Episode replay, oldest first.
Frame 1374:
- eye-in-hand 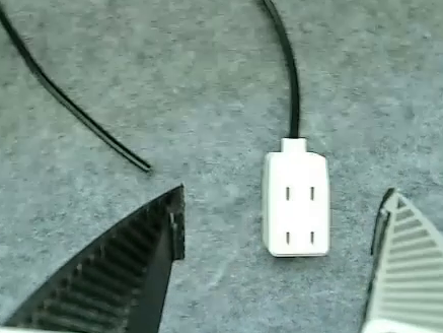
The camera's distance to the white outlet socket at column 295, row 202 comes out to twenty-two centimetres.
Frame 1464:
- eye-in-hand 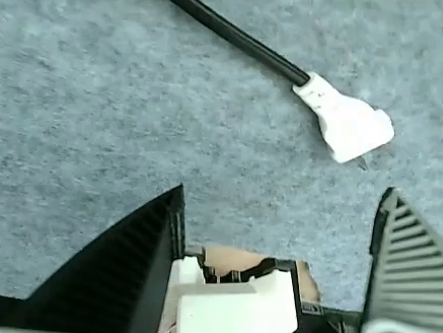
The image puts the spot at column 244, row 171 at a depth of nineteen centimetres.
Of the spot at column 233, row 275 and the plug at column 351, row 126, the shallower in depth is the plug at column 351, row 126.
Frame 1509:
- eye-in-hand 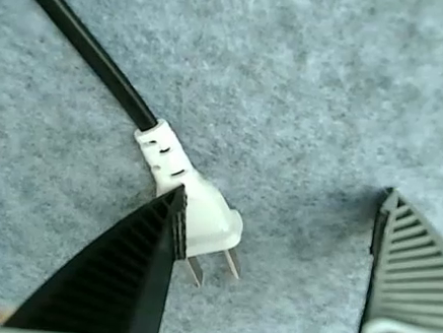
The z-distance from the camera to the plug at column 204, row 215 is twelve centimetres.
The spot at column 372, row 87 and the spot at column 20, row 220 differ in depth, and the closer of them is the spot at column 372, row 87.
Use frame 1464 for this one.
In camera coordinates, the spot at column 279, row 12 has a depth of fourteen centimetres.
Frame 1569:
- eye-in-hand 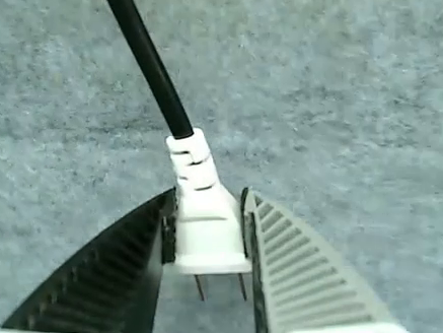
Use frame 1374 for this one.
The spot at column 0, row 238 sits twenty-five centimetres from the camera.
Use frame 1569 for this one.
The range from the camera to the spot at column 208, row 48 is fifteen centimetres.
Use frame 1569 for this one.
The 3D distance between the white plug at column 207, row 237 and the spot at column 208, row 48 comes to seven centimetres.
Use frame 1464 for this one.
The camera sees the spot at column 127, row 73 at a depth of fifteen centimetres.
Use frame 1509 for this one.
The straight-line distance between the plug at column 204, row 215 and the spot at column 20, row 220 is seven centimetres.
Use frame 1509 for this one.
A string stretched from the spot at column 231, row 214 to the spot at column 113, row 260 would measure four centimetres.
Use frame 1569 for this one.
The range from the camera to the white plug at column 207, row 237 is twelve centimetres.
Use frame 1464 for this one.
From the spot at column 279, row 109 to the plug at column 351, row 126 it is three centimetres.
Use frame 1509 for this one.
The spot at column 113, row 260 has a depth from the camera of ten centimetres.
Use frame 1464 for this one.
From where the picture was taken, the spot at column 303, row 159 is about nineteen centimetres away.
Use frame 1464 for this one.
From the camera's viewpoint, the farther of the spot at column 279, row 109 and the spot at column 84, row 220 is the spot at column 84, row 220.
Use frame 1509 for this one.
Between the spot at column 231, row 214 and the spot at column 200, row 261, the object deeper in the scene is the spot at column 200, row 261.
